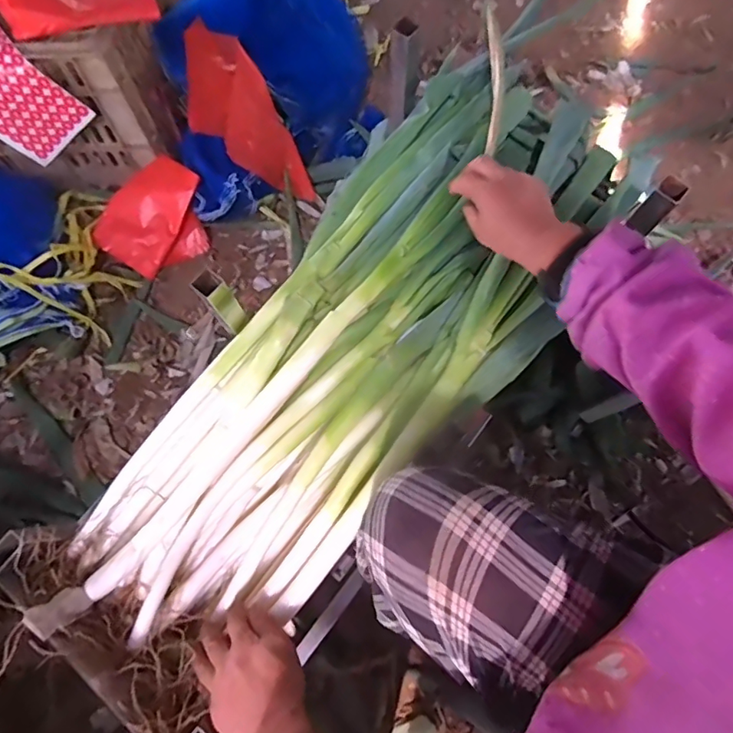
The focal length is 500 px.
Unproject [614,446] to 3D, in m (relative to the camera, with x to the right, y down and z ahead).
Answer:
(0.428, 0.137, 0.867)

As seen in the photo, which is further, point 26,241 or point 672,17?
point 672,17

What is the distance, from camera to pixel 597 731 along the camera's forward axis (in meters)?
0.29

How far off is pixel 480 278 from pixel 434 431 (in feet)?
0.59

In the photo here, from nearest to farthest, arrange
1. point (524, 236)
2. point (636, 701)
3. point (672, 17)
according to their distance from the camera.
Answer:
point (636, 701), point (524, 236), point (672, 17)

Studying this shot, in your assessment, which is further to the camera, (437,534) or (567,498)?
(567,498)

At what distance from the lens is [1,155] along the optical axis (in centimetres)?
97.1

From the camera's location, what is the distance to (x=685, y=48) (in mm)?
1255

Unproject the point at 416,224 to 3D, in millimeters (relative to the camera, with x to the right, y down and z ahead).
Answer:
(57, -161, 556)

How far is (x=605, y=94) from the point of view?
115.4 centimetres

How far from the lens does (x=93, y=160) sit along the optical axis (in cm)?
99.0

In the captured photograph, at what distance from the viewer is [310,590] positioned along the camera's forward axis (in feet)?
1.79

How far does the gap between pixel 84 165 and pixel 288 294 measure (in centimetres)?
70.8

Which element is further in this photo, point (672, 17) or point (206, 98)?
point (672, 17)

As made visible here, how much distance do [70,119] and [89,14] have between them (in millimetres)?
169

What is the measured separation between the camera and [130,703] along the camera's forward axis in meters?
0.48

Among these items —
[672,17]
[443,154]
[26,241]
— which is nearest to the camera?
[443,154]

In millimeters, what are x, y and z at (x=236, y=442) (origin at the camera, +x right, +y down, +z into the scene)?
(-148, 86, 578)

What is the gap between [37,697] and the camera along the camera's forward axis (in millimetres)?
662

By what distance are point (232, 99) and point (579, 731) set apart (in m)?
0.98

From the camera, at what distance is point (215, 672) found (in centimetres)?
49.9

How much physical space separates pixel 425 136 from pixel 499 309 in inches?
9.06

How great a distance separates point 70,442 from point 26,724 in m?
0.40
